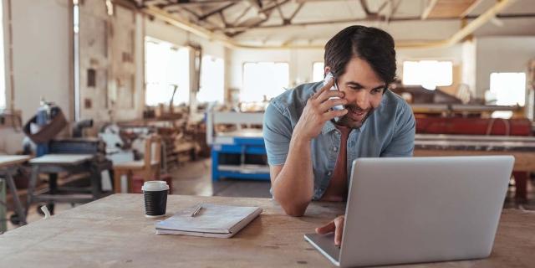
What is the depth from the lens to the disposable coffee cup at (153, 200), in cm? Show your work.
Opposite edges: (155, 180), (155, 216)
Physical span across the view: about 11.3 cm
Apparent span = 216 - 180 = 36 px
Focal length: about 480 px
Distance from the camera = focal length * physical span / apparent span = 480 * 11.3 / 36 = 150.7 cm
